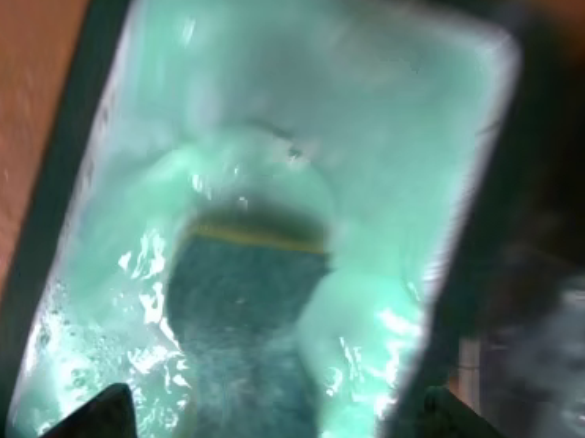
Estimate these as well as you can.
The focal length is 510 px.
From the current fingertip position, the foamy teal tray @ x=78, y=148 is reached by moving 86 mm to the left, 6 mm up and 147 mm forward.
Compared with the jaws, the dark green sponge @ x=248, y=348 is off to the left.
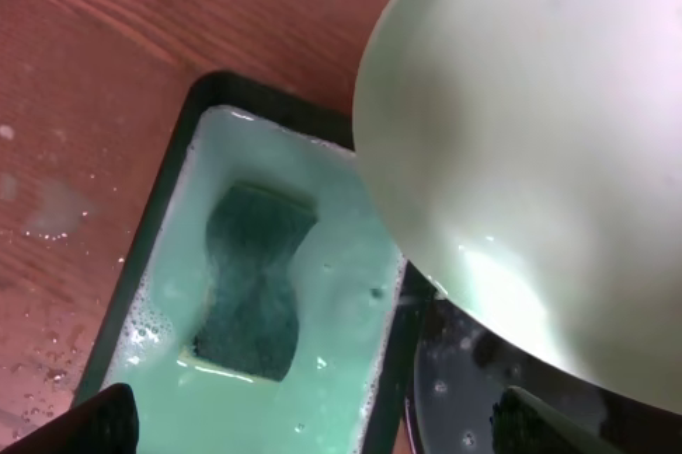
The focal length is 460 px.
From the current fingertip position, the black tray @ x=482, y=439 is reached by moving 122 mm to the right, 198 mm down and 167 mm forward.
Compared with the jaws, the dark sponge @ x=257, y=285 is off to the left.
